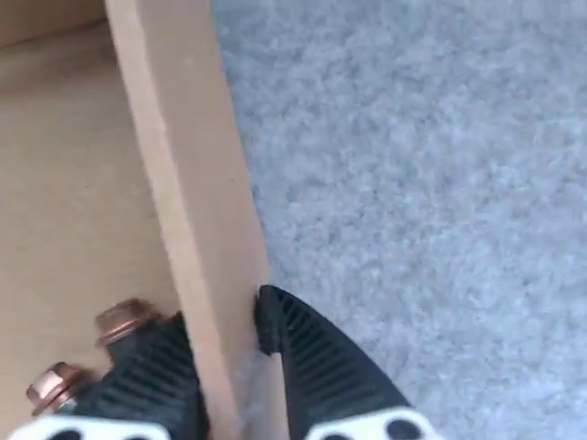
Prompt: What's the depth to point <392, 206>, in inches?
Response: 6.3

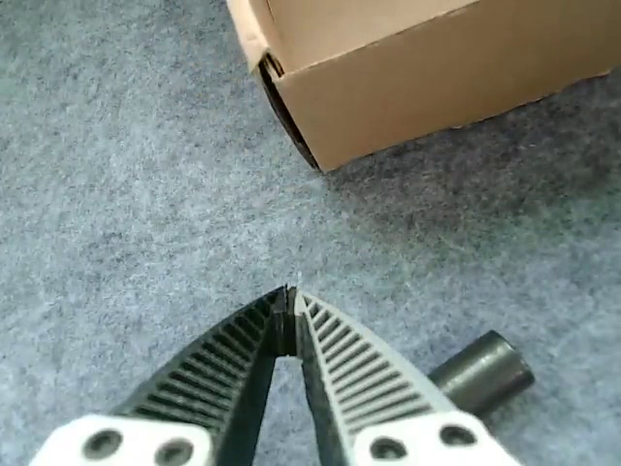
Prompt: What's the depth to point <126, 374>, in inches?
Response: 6.3

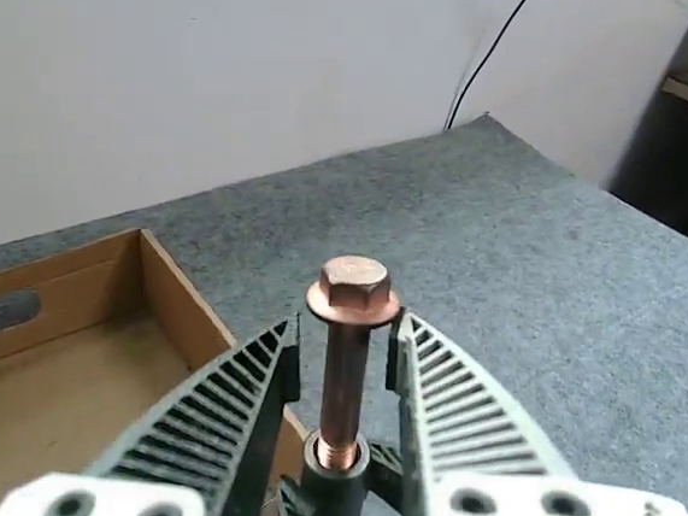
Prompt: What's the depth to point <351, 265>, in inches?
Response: 5.3

